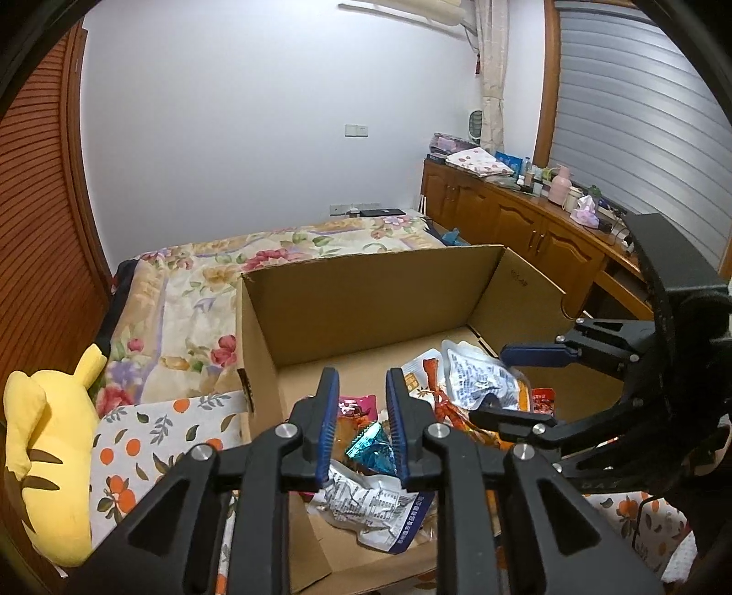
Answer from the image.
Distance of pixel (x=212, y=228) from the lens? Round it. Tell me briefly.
Pixel (x=212, y=228) is at a depth of 185 cm.
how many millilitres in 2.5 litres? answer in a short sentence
2.5 litres is 2500 millilitres.
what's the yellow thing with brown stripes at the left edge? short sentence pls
It's a yellow plush toy with brown stripes on its back.
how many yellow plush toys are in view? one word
One
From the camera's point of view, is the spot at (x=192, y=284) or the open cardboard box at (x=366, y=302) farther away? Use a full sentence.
Given the open cardboard box at (x=366, y=302) and the spot at (x=192, y=284), the farther one from the lens is the spot at (x=192, y=284).
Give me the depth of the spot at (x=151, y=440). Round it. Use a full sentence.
Relative to the camera, the spot at (x=151, y=440) sits at a depth of 20 cm.
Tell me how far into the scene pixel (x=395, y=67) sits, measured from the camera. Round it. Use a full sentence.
From the look of it, pixel (x=395, y=67) is 157 cm from the camera.
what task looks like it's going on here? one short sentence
Grippers are being used to move packaged items into or out of a container.
